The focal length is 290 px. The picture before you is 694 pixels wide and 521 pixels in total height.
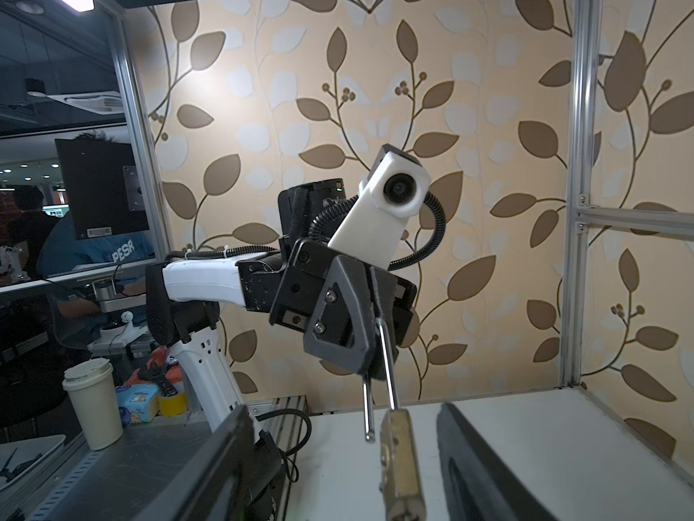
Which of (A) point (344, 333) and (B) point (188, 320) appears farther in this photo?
(B) point (188, 320)

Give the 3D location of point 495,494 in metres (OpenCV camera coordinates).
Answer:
(0.031, 0.045, 0.062)

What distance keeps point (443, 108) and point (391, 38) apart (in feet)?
0.62

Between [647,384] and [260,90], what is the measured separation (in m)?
1.02

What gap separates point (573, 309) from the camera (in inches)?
30.00

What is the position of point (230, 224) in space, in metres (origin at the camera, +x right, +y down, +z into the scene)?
(-0.292, -0.086, 0.732)

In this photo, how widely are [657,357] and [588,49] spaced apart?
0.63m

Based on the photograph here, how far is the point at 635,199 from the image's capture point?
1.945 feet

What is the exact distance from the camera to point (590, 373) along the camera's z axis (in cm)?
75.9

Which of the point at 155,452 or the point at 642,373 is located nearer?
the point at 642,373

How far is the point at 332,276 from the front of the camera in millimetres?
195

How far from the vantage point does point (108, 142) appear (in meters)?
0.73

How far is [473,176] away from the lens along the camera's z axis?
28.25 inches

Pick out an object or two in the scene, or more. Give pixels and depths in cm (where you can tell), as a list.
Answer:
- black flat monitor (99, 193): 74.0 cm
- blue T-shirt (126, 255)

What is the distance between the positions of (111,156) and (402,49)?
76.6cm

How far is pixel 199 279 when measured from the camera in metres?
0.38

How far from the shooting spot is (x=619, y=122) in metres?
0.61

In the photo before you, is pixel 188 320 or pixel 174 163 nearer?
pixel 188 320
